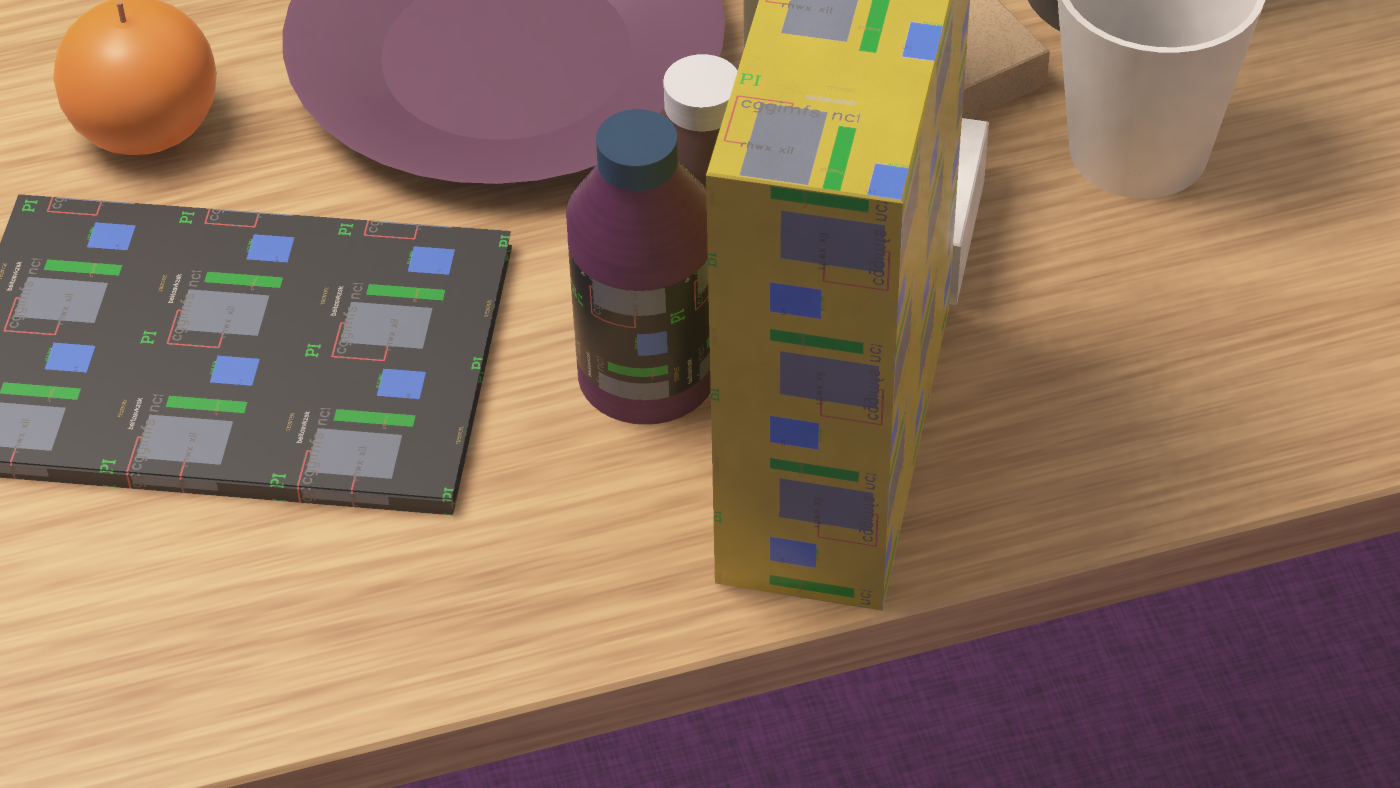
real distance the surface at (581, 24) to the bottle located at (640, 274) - 24.7 cm
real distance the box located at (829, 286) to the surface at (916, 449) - 18.5 cm
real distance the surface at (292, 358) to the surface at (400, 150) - 11.8 cm
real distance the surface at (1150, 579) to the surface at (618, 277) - 23.6 cm
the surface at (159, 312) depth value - 121.2 cm
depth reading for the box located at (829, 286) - 99.0 cm
